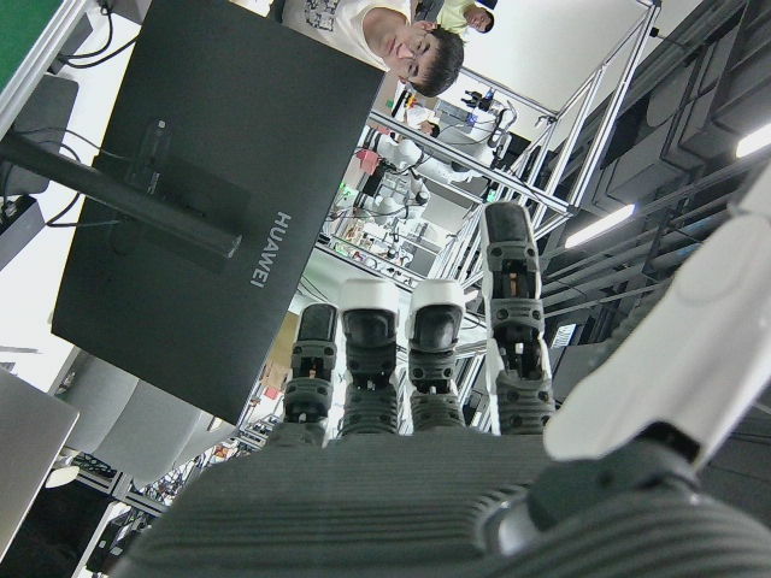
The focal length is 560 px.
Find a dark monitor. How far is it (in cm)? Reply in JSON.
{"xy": [239, 114], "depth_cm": 71.8}
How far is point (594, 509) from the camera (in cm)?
7.0
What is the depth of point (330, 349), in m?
0.194
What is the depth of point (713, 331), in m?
0.075
